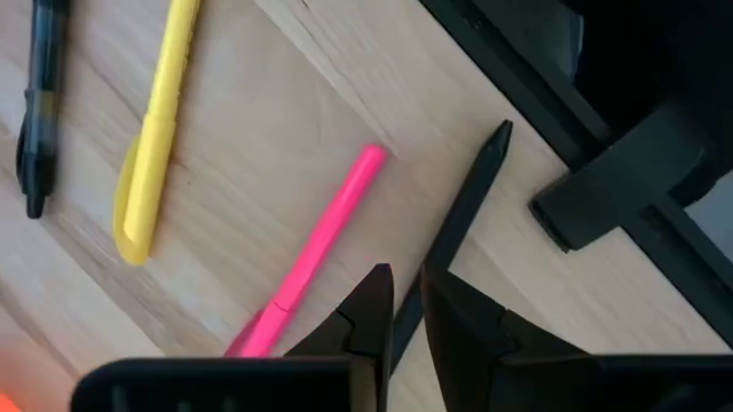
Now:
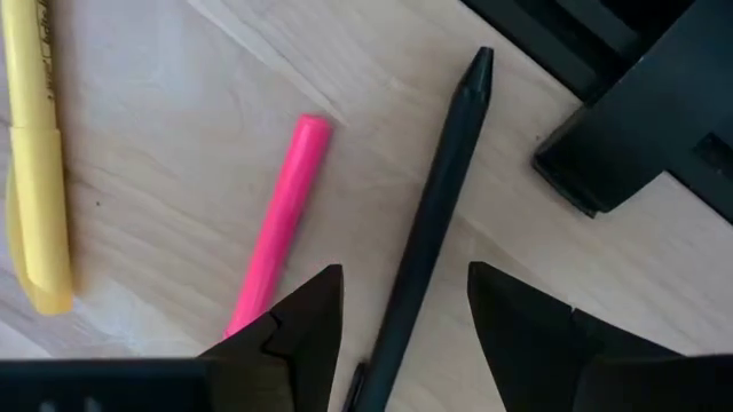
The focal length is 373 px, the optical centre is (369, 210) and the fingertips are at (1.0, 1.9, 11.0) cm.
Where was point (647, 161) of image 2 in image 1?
[608, 217]
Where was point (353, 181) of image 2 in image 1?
[395, 198]
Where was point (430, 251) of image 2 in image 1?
[446, 259]
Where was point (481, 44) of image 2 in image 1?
[504, 116]
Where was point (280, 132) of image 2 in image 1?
[345, 152]
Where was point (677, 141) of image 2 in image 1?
[629, 206]
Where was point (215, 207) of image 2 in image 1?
[282, 202]
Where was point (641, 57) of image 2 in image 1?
[611, 146]
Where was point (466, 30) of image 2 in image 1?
[493, 104]
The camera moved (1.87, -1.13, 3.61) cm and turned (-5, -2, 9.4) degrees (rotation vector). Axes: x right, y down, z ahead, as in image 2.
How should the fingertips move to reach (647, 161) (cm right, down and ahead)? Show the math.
Match in image 1: (608, 217)
Lens distortion: small
Corrected for the turn = (608, 217) rotated by (5, 2, -9.4) degrees = (624, 143)
Shift in x = 624 − 647 = -23 px
Pixels from centre = 624 − 369 = 255 px
Depth = (focal length × move right − pixels from centre × move ahead) ÷ shift = (373 × 1.87 − 255 × 3.61) ÷ (-23) = (697.51 − 920.55) ÷ (-23) = -223.04 ÷ (-23) = 9.7 cm
Right of the camera = (x − centre x) × depth ÷ focal length = (647 − 369) × 9.7 ÷ 373 = 7.2 cm
Down from the camera = (y − centre y) × depth ÷ focal length = (161 − 210) × 9.7 ÷ 373 = -1.3 cm
From the fingertips = (right, down, depth) − fingertips = (7.2, -1.3, 9.7) − (1.0, 1.9, 11.0) = (6.2, -3.2, -1.3) cm
Would the fingertips close on that exact spot? no
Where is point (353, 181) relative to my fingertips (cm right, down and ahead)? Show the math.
Match in image 1: (395, 198)
Lens distortion: small
Corrected for the turn = (395, 198) rotated by (5, 2, -9.4) degrees = (403, 160)
Shift in x = 403 − 353 = 50 px
Pixels from centre = 403 − 369 = 34 px
Depth = (focal length × move right − pixels from centre × move ahead) ÷ shift = (373 × 1.87 − 34 × 3.61) ÷ 50 = (697.51 − 122.74) ÷ 50 = 574.77 ÷ 50 = 11.5 cm
Right of the camera = (x − centre x) × depth ÷ focal length = (353 − 369) × 11.5 ÷ 373 = -0.5 cm
Down from the camera = (y − centre y) × depth ÷ focal length = (181 − 210) × 11.5 ÷ 373 = -0.9 cm
From the fingertips = (right, down, depth) − fingertips = (-0.5, -0.9, 11.5) − (1.0, 1.9, 11.0) = (-1.5, -2.8, 0.5) cm
Would the fingertips close on that exact spot? no
